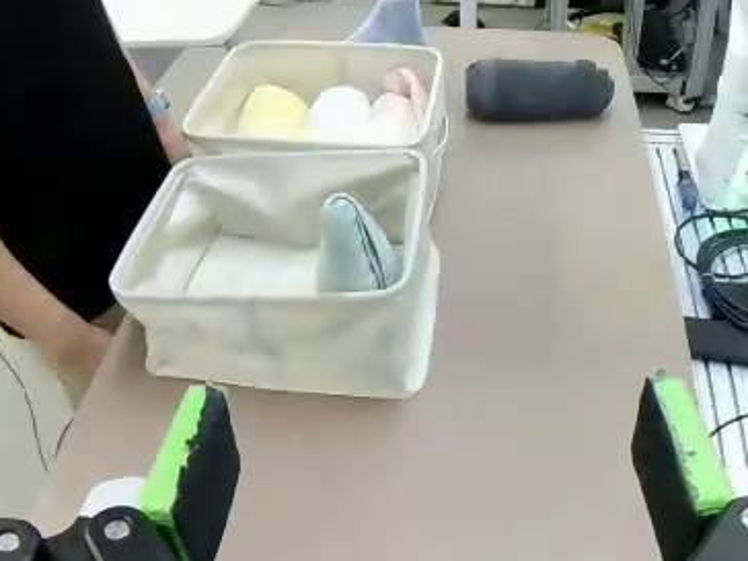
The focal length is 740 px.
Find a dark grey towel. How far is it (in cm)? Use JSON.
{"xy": [504, 89], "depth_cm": 101.0}
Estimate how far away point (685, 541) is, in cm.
10.7
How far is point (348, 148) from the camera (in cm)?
77.7
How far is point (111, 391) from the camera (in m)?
0.686
